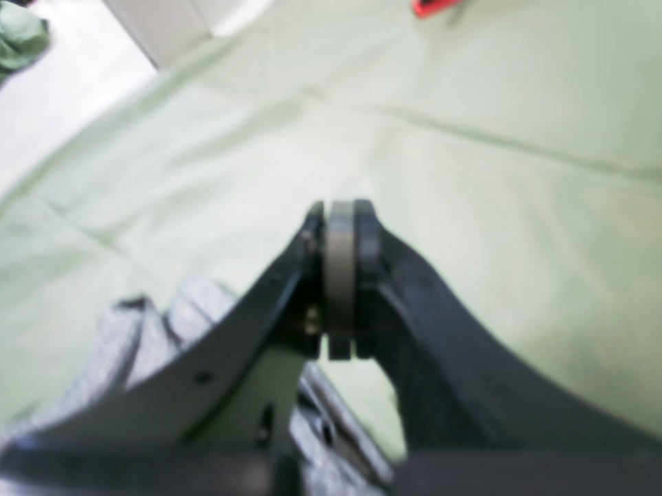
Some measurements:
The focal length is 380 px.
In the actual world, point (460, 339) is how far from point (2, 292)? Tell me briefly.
The segment joining point (460, 339) and point (2, 292) has a length of 0.454 m.
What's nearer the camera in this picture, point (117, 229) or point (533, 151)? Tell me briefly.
Between point (117, 229) and point (533, 151), the lens is nearest to point (533, 151).
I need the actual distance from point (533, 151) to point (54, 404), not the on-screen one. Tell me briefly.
The 3D distance between point (533, 151) and point (54, 404) comes to 0.378 m.
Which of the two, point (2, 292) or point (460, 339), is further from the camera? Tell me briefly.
In this photo, of point (2, 292) and point (460, 339), the more distant one is point (2, 292).
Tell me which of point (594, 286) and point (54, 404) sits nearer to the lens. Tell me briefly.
Of point (594, 286) and point (54, 404), the lower depth value goes to point (594, 286).
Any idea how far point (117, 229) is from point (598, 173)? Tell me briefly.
Point (117, 229) and point (598, 173) sit about 0.390 m from each other.
